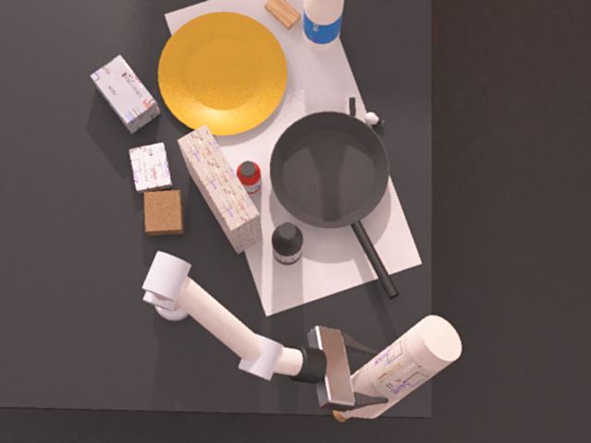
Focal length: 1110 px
- Between the plate near (223,73) and the bottle near (404,365), what's closest to the camera?
- the bottle
- Range to the spot at pixel (346,216)?
- 2.23 m
- Can you see whether the spot at pixel (336,180) or the spot at pixel (367,399) is farther from the camera?
- the spot at pixel (336,180)
- What's the front-to-back distance from the spot at pixel (339,154) to the spot at pixel (502,190), relative to the camera?
- 0.77 m
- At what distance from the camera does the spot at pixel (365,307) appear?
- 2.21 m
- Looking at this photo, what's the depth of the spot at pixel (159,182)?
- 2.22 m
